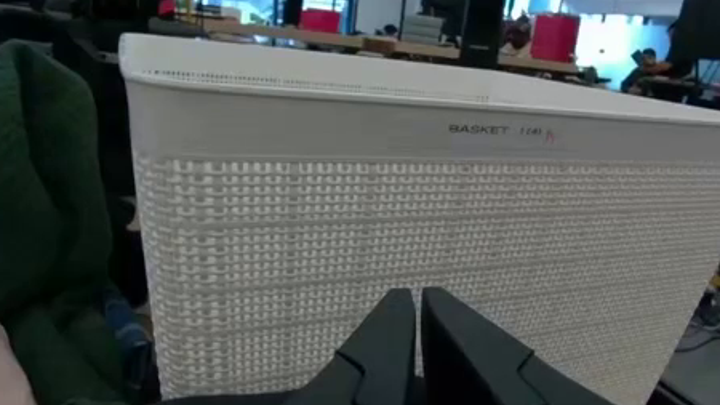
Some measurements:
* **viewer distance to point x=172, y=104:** 6.4 in
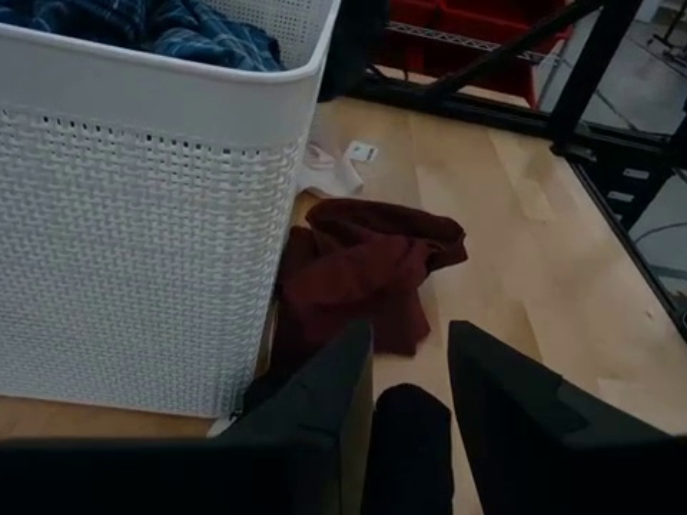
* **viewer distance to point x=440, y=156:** 24.5 in
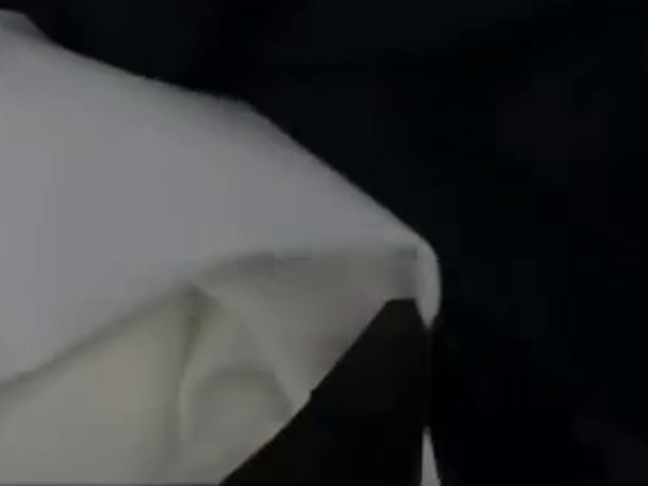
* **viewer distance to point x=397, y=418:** 2.8 in
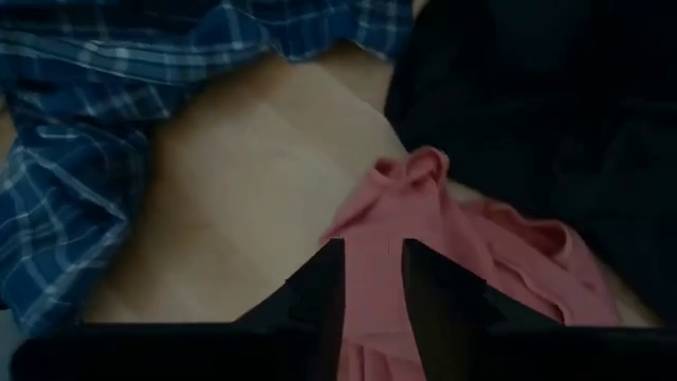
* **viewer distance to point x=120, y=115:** 8.7 in
